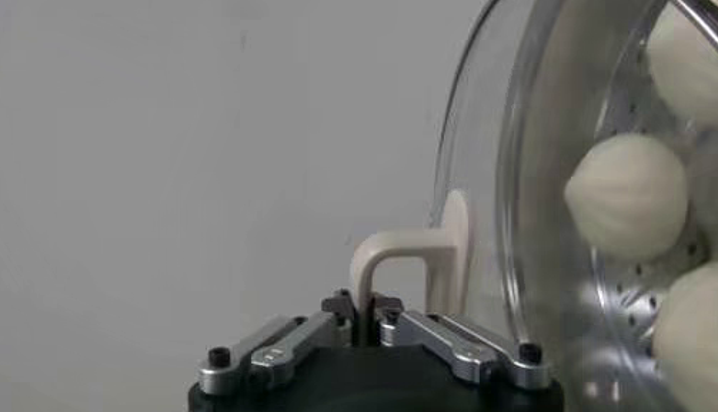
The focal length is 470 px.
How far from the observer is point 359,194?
558mm

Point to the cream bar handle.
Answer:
[408,243]

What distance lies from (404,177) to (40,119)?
43.5 cm

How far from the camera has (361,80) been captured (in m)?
0.546

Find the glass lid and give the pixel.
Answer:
(503, 196)

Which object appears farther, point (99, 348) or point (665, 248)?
point (99, 348)

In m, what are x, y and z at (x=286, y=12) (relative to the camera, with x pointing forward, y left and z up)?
(0.534, 0.085, 0.226)

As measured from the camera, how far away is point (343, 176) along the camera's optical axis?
1.821 feet

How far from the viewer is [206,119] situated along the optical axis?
0.540 m

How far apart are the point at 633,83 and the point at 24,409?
2.351 ft

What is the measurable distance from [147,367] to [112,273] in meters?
0.123

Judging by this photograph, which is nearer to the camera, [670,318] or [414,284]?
[670,318]

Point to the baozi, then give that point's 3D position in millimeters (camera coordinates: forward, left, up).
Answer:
(627, 194), at (273, -152, 7)

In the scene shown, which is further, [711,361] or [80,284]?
[80,284]

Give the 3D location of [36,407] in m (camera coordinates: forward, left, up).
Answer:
(0.555, 0.394, -0.246)

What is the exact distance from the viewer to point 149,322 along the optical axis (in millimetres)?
557

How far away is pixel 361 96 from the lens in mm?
547

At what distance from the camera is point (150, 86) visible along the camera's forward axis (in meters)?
0.533

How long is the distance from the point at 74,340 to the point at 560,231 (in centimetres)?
55.0

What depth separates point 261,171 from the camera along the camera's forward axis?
54.9 centimetres
